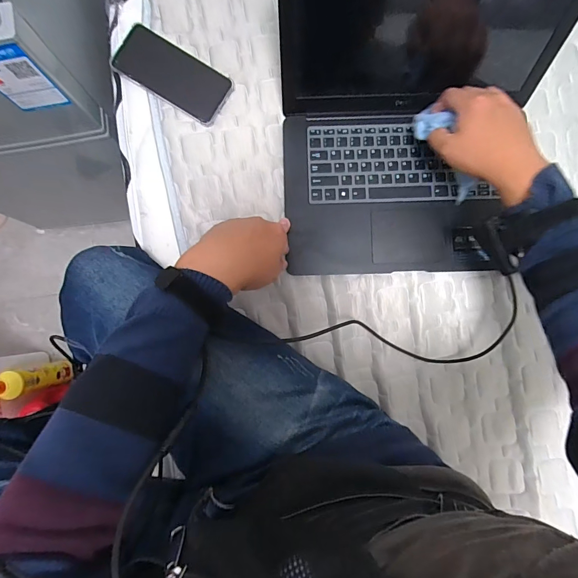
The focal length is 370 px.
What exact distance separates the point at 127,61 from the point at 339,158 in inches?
13.34

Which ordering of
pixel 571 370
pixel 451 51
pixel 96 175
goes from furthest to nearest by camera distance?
pixel 96 175, pixel 451 51, pixel 571 370

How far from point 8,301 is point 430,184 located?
3.664 ft

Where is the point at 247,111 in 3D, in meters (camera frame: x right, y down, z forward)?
(-0.062, -0.262, 0.544)

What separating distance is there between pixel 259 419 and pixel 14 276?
98.3 centimetres

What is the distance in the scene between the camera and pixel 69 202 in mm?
1013

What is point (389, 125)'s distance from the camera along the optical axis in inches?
20.96

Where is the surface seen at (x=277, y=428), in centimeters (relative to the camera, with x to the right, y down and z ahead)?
(-1.2, 15.0, 39.5)

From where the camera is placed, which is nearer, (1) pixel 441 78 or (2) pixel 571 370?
(2) pixel 571 370

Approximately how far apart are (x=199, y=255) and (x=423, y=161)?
0.365 m

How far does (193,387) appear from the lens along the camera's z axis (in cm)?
35.2

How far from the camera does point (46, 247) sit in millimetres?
1010

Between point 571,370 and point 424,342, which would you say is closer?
point 571,370

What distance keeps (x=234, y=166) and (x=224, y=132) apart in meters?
0.052

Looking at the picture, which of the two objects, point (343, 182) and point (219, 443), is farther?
point (343, 182)

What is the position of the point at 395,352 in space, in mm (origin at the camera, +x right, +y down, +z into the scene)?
(157, 93, 543)

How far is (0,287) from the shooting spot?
40.71 inches

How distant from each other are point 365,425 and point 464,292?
25.3 centimetres

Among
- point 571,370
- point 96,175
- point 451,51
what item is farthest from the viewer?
point 96,175

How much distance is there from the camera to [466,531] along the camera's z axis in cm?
23.1

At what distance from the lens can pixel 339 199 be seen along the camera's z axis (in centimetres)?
52.8

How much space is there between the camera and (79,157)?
0.952 metres

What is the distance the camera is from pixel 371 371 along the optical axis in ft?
1.789
